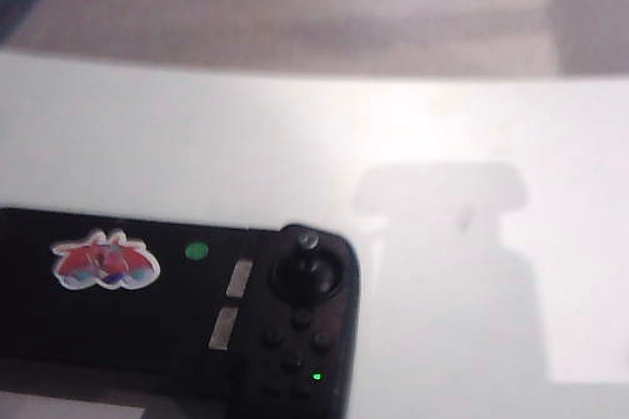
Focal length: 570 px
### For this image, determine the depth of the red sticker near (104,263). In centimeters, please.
24.7

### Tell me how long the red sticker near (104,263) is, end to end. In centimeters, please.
4.3

